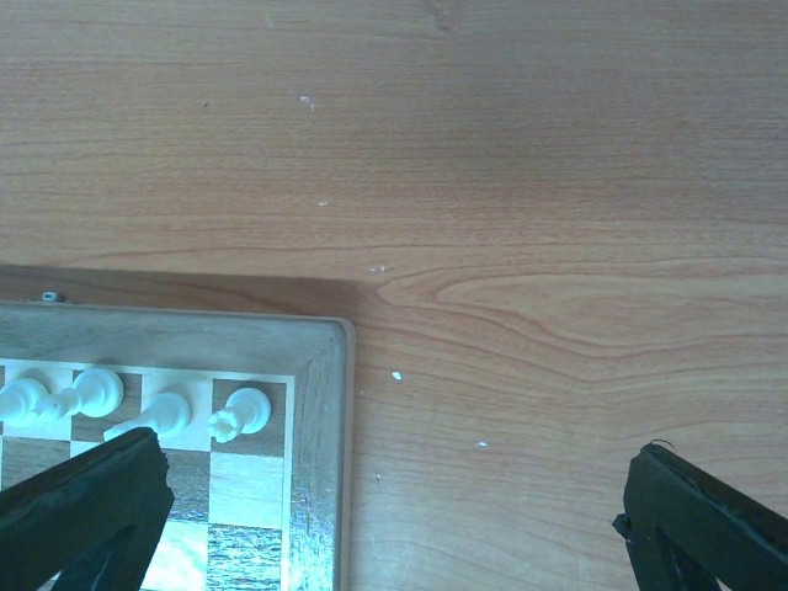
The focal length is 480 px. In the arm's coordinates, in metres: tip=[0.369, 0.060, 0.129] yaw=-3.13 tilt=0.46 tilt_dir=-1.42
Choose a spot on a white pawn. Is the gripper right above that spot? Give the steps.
White pawn: pixel (248, 411)
Spot straight below the gripper: (420, 373)
Gap right in the image ≈ -0.065 m
Gap up in the image ≈ -0.010 m
Image right, in the arm's axes = (cos(yaw), sin(yaw)) = (cos(-3.13), sin(-3.13)) = (-1.000, -0.012)
Image up, in the arm's axes = (-sin(yaw), cos(yaw)) = (0.012, -1.000)
Move = gap right × image right + gap up × image up = -0.065 × (-1.000, -0.012) + (-0.010) × (0.012, -1.000) = (0.065, 0.011) m
Goal = tip + move = (0.369, 0.060) + (0.065, 0.011) = (0.434, 0.071) m
Distance to move = √(0.065² + 0.011²) = 0.066 m
Lined up (within 0.02 m)? 0.066 ≥ 0.02, so no
